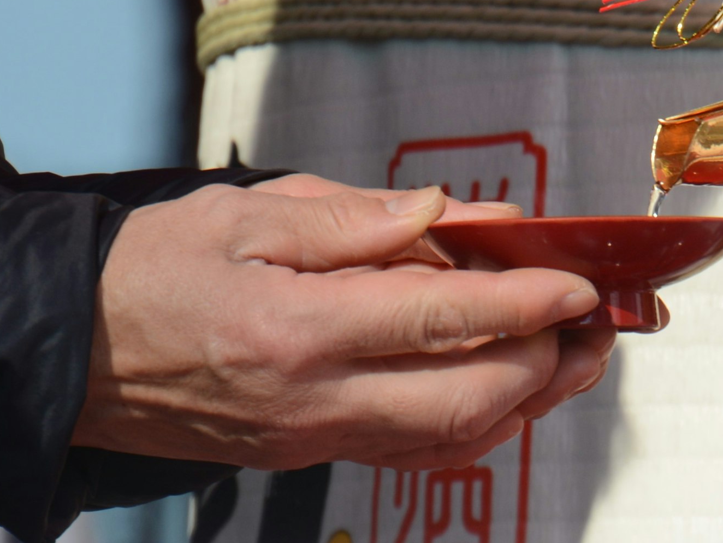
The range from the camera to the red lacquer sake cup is 97.8 centimetres.
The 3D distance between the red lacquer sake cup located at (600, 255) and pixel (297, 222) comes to 11.7 centimetres.
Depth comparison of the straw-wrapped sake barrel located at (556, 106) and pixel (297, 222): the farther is the straw-wrapped sake barrel located at (556, 106).
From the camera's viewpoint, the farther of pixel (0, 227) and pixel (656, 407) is pixel (656, 407).
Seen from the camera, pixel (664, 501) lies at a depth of 133.8 centimetres.
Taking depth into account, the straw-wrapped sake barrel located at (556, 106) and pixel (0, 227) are 42.5 centimetres apart.
